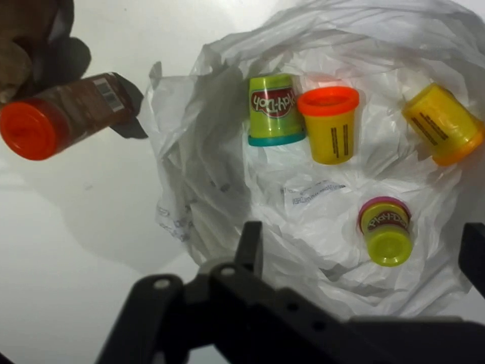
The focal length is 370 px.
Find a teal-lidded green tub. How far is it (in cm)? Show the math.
Position in the image: (273, 110)
Edge pixels: (270, 75), (277, 145)
Apparent size = √((277 − 270)² + (145 − 75)²) = 70 px
Physical size ≈ 5.6 cm
Distance = focal length × physical size ÷ apparent size = 370 × 5.6 ÷ 70 = 29.6 cm
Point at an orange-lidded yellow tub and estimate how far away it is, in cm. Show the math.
Position in the image: (440, 124)
Edge pixels: (418, 93), (469, 154)
Apparent size = √((469 − 418)² + (154 − 93)²) = 80 px
Physical size ≈ 6.3 cm
Distance = focal length × physical size ÷ apparent size = 370 × 6.3 ÷ 80 = 29.1 cm
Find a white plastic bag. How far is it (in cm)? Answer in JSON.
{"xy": [203, 152], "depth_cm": 35.0}
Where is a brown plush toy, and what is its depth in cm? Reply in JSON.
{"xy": [6, 55], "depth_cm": 27.5}
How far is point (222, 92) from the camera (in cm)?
29.7
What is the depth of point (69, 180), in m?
0.400
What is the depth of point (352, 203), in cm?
36.9
